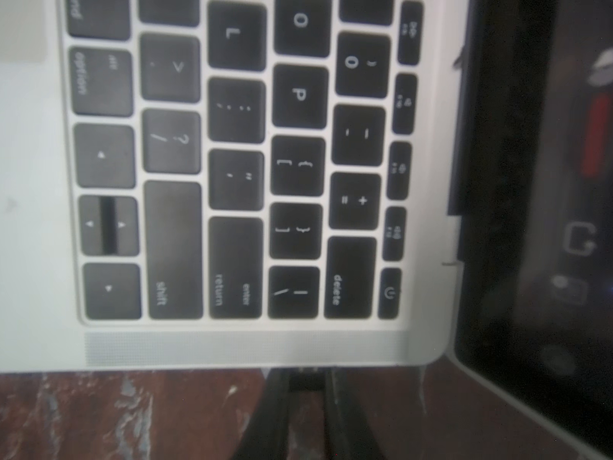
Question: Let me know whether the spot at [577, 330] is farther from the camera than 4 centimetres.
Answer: Yes.

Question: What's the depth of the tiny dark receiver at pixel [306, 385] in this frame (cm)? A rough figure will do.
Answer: About 9 centimetres.

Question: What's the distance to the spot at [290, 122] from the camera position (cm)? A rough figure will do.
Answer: Around 8 centimetres.

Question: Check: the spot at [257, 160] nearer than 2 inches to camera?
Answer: No.

